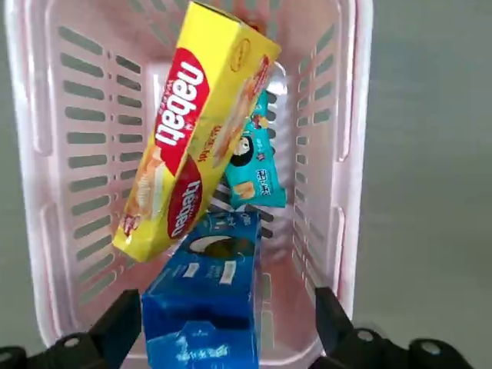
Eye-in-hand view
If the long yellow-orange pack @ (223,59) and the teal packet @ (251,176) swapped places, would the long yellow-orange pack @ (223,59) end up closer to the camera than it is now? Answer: no
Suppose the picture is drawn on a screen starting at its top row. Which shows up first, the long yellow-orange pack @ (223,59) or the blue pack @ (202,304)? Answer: the long yellow-orange pack
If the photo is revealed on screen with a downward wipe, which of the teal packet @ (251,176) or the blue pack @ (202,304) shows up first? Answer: the teal packet
